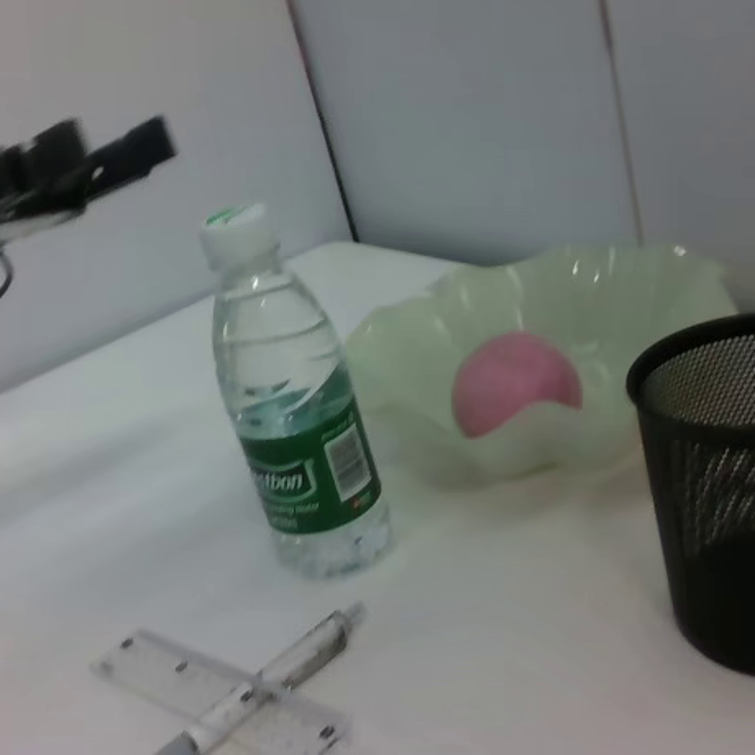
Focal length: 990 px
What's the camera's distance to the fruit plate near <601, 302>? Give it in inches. Looks like 23.7 inches.
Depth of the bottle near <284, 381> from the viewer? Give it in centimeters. About 43.4 centimeters.
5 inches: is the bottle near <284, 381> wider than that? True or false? False.
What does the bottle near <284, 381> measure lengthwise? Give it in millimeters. I'd guess 179 millimeters.
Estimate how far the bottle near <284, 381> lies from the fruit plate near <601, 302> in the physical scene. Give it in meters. Somewhere around 0.257 meters.
